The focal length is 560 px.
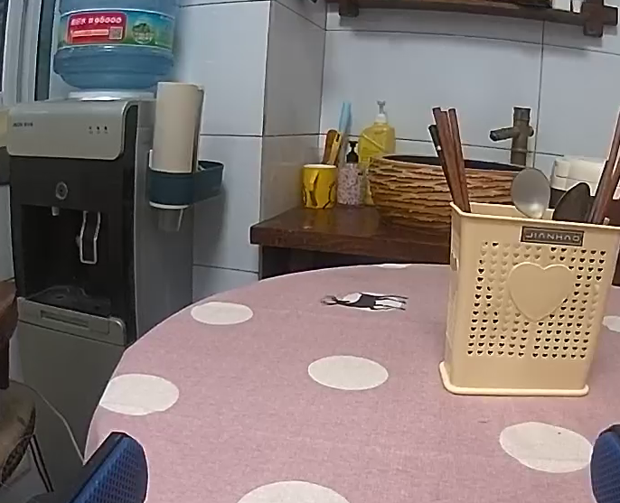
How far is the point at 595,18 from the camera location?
3.953ft

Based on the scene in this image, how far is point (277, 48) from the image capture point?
1.180 m

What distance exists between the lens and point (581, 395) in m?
0.440

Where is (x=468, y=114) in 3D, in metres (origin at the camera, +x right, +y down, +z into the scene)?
(0.420, -0.373, 1.416)

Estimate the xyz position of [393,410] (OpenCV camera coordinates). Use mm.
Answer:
(65, 127, 425)

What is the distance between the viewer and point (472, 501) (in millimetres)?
310

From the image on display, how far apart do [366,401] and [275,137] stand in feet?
2.942

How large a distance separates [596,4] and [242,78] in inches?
36.42

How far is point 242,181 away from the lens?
3.970 ft

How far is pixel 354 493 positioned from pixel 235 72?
3.345 feet

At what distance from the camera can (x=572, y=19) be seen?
123.0cm

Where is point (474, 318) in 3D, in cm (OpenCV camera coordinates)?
(13.4, 5.4, 43.7)

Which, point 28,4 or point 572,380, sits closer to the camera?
point 572,380

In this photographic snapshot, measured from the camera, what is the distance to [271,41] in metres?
1.143

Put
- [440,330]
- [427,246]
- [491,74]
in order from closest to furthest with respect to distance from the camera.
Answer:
[440,330] < [427,246] < [491,74]

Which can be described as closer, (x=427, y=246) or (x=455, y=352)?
(x=455, y=352)

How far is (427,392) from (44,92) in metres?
1.128

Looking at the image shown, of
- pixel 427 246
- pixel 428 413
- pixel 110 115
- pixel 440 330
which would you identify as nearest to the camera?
pixel 428 413

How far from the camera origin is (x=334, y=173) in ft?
4.592

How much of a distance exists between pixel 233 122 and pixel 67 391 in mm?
693

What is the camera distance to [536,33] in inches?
51.81

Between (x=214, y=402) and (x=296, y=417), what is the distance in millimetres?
69

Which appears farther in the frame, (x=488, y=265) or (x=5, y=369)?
(x=5, y=369)
